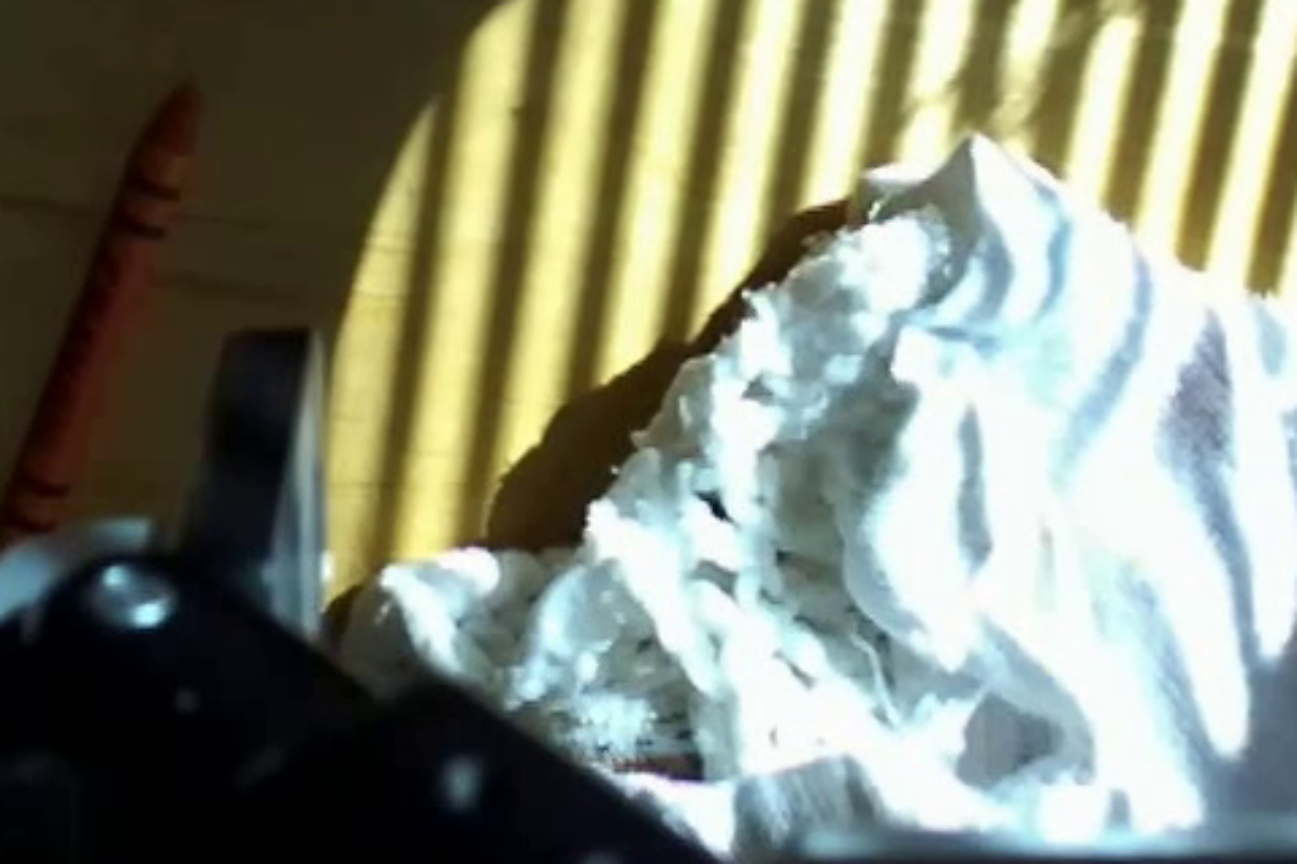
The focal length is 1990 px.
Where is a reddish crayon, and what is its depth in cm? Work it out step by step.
Pixel: (96, 323)
Edge pixels: (21, 538), (188, 85)
Size in pixels = √((188 − 21)² + (538 − 85)²) = 483 px
Physical size ≈ 7.8 cm
Distance from the camera = focal length × physical size ÷ size in pixels = 1990 × 7.8 ÷ 483 = 32.1 cm
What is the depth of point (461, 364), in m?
0.331
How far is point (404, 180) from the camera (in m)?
0.323
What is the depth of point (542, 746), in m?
0.095
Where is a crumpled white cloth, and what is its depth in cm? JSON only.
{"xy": [1024, 488], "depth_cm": 30.0}
